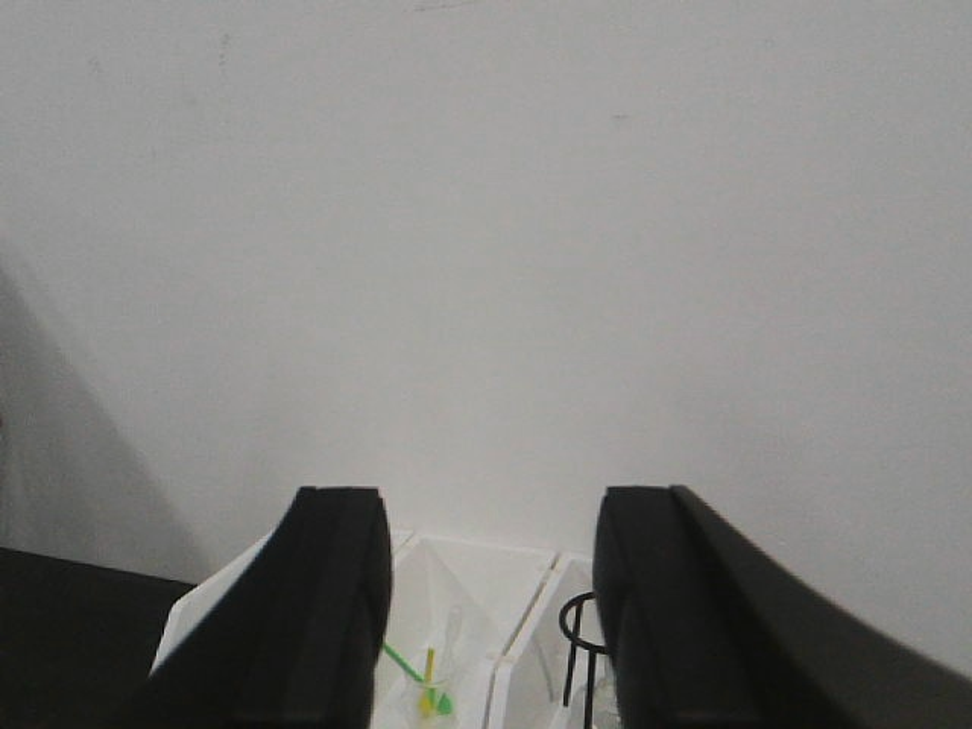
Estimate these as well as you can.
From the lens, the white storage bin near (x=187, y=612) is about 0.71 meters away.
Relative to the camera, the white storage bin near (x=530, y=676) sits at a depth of 0.63 meters.
